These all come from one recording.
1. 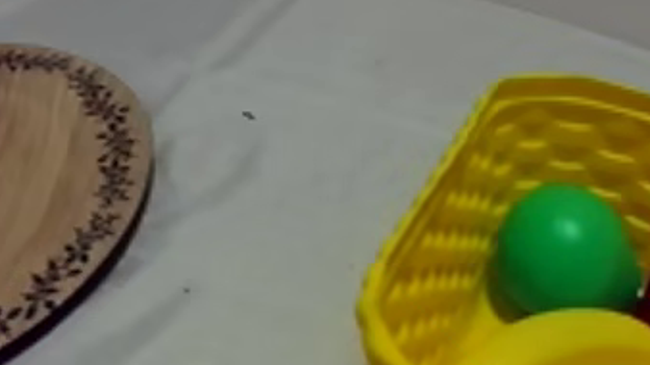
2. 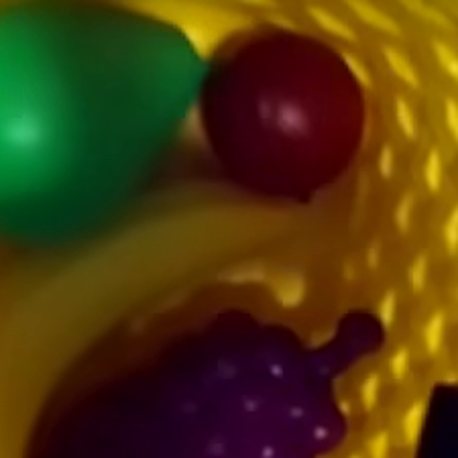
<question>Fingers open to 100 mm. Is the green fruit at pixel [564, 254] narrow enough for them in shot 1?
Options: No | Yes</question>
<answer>Yes</answer>
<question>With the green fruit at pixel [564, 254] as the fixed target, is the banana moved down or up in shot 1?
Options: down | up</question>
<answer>up</answer>
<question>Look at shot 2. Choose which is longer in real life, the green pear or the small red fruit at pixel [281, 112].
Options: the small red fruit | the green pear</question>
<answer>the green pear</answer>
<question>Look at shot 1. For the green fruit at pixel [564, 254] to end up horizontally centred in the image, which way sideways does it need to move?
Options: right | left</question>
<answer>left</answer>
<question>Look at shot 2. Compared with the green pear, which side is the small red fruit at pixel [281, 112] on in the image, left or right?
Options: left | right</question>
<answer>right</answer>
